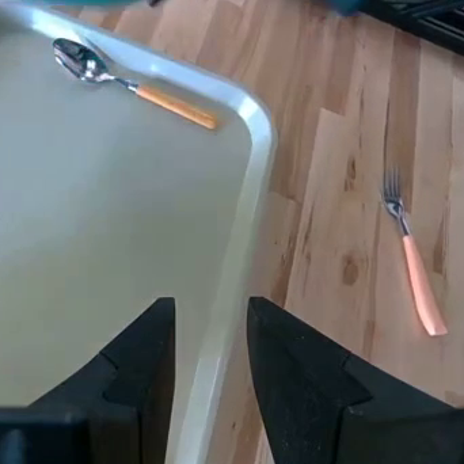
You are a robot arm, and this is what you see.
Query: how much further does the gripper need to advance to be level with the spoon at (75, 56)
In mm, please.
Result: 399 millimeters
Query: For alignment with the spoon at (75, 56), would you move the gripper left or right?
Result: left
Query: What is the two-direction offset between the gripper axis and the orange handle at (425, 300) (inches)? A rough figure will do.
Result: 10 inches right, then 6 inches down
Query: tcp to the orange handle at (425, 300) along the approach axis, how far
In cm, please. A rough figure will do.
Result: 32 centimeters
